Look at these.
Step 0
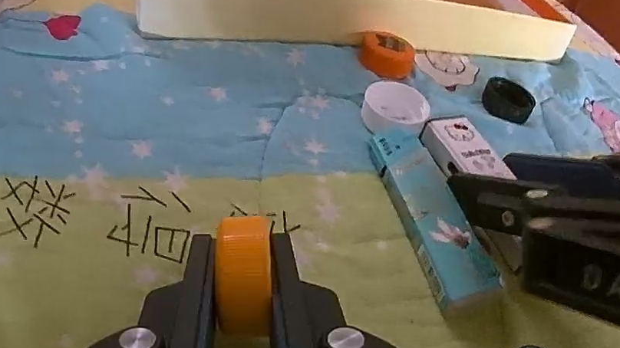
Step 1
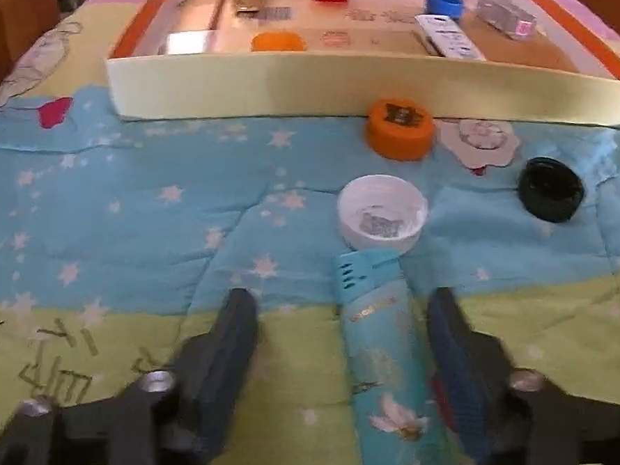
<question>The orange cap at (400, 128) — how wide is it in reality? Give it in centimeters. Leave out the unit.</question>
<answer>3.1</answer>
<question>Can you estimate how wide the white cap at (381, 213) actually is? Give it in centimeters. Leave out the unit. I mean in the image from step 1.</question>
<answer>3.1</answer>
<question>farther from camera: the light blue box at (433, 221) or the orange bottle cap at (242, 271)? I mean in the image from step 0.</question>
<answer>light blue box</answer>
